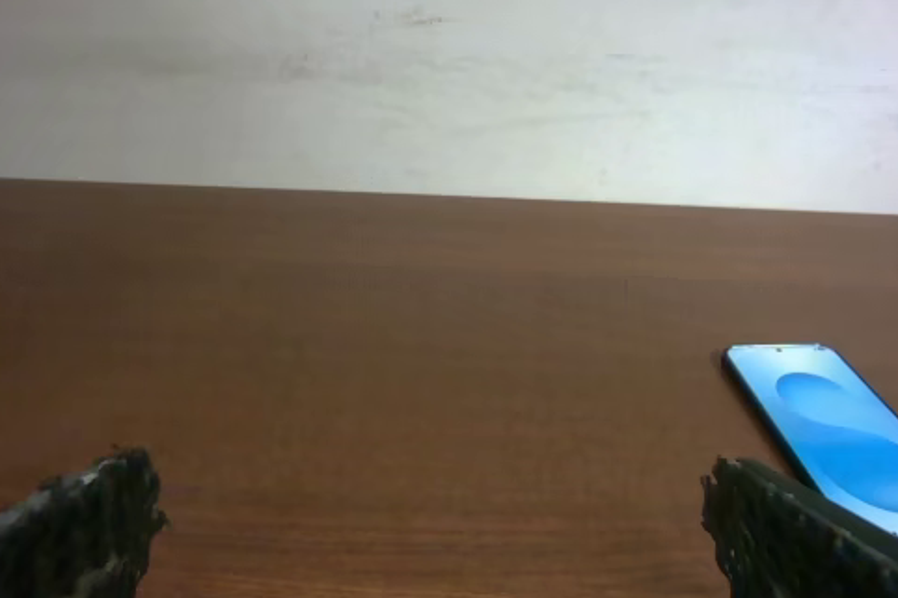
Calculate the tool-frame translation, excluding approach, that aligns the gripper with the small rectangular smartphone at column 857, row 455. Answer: right 8.8 inches, down 6.2 inches
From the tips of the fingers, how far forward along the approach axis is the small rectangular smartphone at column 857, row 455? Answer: 6.9 inches
